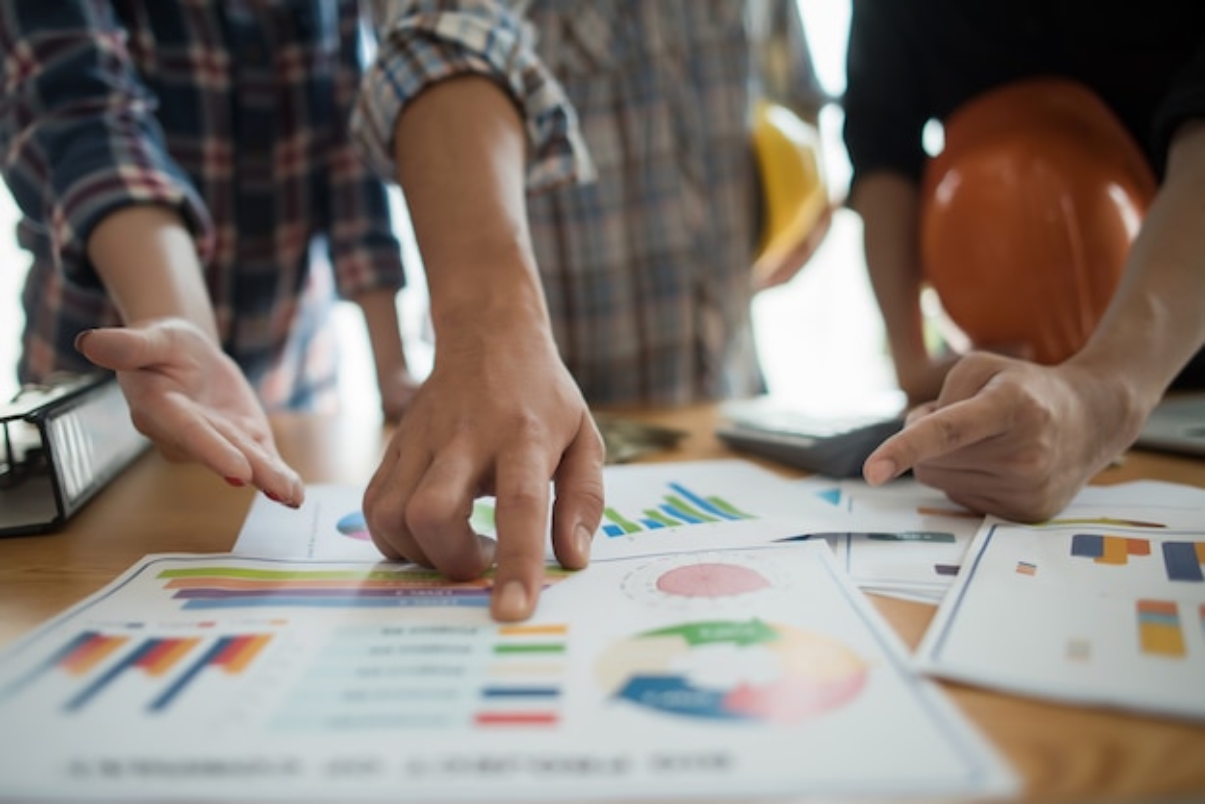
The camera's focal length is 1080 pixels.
The orange hard hat at (x=1032, y=216) — how wide is it in reality in millimetres? Number only. -> 233
Pick the farther one: the calculator at (x=809, y=433) or the yellow hard hat at (x=788, y=187). -> yellow hard hat
How far away from the viewer does the orange hard hat at (x=1032, y=216) sit in millimetres? Number only. -> 915
